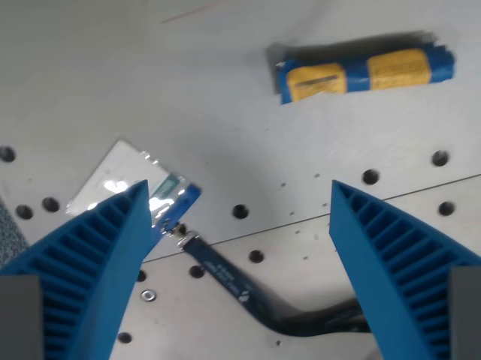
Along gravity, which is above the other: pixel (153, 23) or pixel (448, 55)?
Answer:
Pixel (448, 55) is higher.
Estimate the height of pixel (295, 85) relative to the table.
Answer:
It's 2.8 cm up.
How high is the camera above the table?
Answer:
The camera is at 42.5 cm.
